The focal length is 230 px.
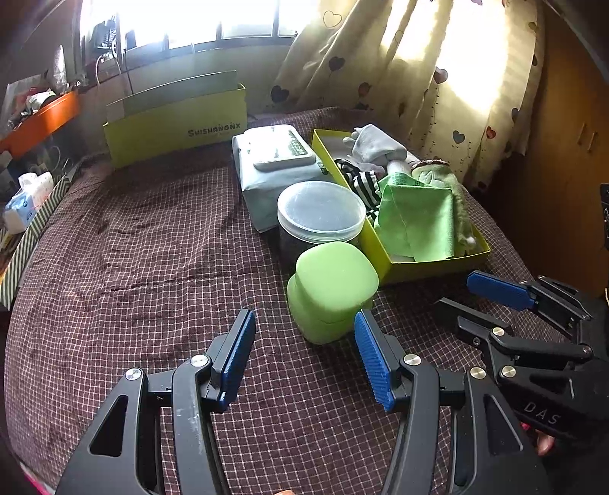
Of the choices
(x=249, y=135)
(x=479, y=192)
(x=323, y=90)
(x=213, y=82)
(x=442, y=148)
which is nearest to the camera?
(x=249, y=135)

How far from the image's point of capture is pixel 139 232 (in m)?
0.225

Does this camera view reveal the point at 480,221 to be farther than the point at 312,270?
Yes

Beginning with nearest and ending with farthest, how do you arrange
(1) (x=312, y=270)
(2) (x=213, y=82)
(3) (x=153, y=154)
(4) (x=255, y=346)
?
(1) (x=312, y=270) → (4) (x=255, y=346) → (2) (x=213, y=82) → (3) (x=153, y=154)

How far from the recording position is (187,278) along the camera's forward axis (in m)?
0.192

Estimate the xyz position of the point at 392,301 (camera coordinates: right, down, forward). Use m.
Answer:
(0.079, 0.040, 0.194)

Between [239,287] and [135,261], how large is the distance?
122 millimetres

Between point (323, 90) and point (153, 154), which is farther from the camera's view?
point (323, 90)

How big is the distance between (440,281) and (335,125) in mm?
347

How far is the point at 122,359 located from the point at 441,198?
34.0 centimetres

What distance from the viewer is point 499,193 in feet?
2.301

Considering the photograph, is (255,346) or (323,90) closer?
(255,346)

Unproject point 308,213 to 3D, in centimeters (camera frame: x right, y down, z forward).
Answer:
(0.4, -3.2, 17.4)

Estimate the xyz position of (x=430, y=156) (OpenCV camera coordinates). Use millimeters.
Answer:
(485, -376, 739)

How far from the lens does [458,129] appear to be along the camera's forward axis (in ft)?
1.966

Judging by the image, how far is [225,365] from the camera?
0.074 metres

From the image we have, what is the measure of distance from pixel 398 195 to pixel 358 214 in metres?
0.070

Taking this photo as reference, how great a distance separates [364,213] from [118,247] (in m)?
0.259

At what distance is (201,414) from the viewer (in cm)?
5.0

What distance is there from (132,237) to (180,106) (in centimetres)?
23.8

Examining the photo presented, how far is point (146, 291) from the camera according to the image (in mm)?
179

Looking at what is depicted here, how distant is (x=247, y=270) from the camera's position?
20.5cm

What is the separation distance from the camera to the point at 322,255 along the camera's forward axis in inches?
5.81
